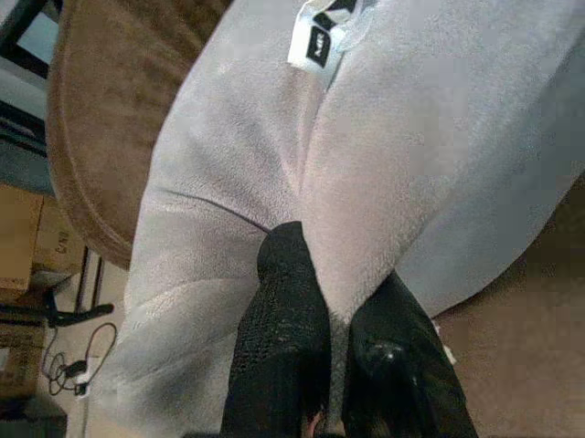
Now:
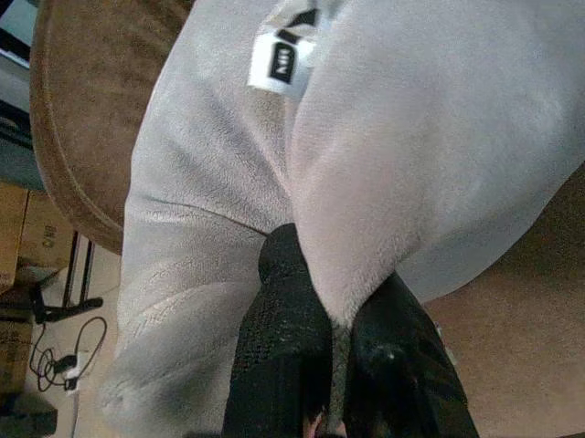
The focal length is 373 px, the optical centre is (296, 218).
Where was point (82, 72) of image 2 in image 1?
[97, 96]
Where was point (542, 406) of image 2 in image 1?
out of view
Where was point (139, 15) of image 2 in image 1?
[151, 40]
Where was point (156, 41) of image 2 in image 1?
[169, 66]
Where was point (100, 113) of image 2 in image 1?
[113, 135]
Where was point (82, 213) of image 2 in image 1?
[95, 231]
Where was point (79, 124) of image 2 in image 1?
[93, 146]
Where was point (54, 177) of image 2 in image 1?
[68, 197]
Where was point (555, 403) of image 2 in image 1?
out of view
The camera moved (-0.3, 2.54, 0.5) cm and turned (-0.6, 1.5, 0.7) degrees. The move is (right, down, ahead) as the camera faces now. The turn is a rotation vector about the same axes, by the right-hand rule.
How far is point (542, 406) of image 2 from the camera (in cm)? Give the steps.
Match in image 1: out of view, so can't triangulate
Depth by eye ≈ 32.6 cm
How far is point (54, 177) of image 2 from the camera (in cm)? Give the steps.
Match in image 1: (68, 197)
Lens distortion: small
Corrected for the turn = (68, 197) rotated by (0.6, -1.5, -0.7) degrees = (54, 196)
Disparity in y = 196 − 177 = 19 px
Pixels from centre = 196 − 218 = -22 px
Depth = (focal length × move down − pixels from centre × move ahead) / disparity = (373 × 2.54 − (-22) × 0.5) / 19 = (947.42 − (-11)) / 19 = 958.42 / 19 = 50.4 cm
